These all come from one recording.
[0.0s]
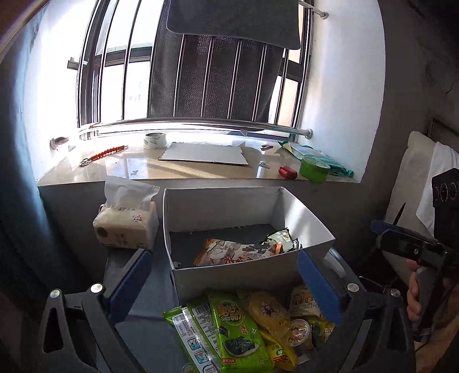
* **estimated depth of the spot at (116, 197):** 337 mm
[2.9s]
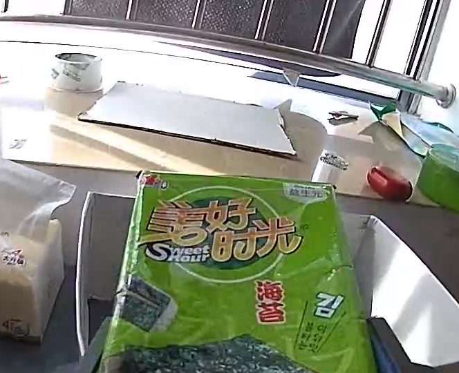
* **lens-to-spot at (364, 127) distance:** 779 mm
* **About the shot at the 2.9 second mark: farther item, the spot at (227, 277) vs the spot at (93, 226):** the spot at (93, 226)
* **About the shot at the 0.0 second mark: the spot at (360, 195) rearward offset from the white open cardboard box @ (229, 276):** 402 mm
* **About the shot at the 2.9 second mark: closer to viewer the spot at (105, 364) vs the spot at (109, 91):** the spot at (105, 364)
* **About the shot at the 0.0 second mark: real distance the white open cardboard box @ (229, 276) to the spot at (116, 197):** 291 mm
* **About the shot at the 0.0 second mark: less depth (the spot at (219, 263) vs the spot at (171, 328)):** the spot at (171, 328)
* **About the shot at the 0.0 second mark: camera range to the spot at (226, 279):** 226 mm
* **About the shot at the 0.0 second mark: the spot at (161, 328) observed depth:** 215 mm
